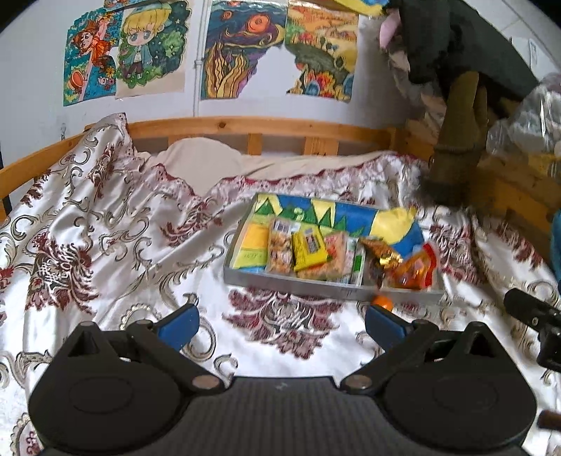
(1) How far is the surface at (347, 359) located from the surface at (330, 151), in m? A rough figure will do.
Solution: 0.73
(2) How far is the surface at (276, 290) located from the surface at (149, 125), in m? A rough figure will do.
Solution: 0.70
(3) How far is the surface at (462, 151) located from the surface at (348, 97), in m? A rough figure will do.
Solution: 0.50
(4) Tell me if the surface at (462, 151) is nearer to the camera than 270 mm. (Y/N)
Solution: N
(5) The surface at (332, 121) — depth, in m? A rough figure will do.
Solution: 0.86
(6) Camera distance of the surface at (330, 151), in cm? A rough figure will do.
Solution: 85
